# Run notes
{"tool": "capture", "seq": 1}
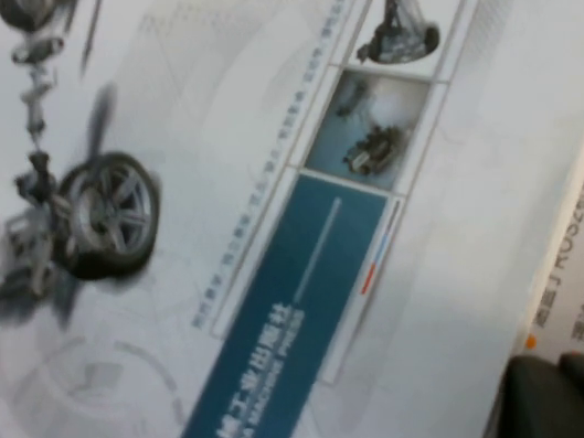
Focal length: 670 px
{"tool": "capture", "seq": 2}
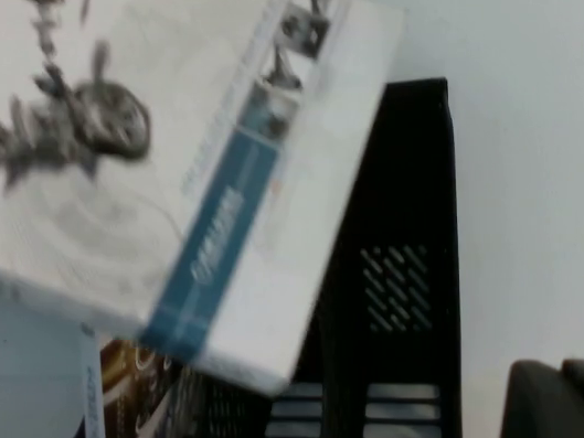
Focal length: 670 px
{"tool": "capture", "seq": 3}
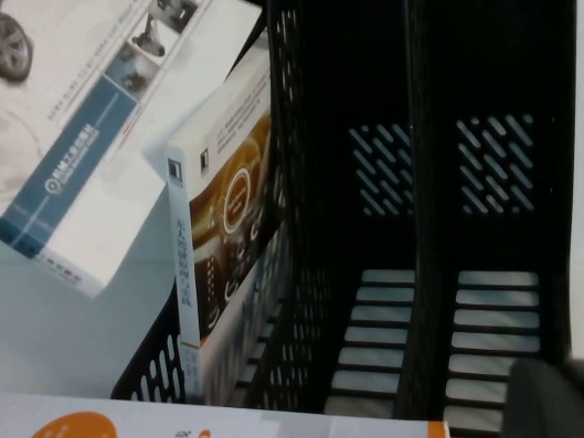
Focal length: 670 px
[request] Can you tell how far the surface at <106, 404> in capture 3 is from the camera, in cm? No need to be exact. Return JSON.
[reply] {"answer_cm": 34}
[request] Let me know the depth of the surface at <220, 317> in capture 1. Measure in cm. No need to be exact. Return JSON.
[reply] {"answer_cm": 14}
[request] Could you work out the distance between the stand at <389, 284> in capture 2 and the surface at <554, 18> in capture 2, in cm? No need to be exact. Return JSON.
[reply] {"answer_cm": 22}
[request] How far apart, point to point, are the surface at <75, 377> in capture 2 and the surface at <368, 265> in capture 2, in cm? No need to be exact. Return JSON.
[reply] {"answer_cm": 30}
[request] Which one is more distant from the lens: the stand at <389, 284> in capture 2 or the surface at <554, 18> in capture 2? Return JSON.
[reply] {"answer": "stand at <389, 284> in capture 2"}
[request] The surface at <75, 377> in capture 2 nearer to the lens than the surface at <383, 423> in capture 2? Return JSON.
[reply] {"answer": false}
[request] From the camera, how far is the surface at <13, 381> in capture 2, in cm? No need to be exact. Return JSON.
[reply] {"answer_cm": 63}
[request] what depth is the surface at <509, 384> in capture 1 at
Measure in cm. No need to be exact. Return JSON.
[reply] {"answer_cm": 11}
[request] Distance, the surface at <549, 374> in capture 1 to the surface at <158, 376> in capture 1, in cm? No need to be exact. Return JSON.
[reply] {"answer_cm": 8}
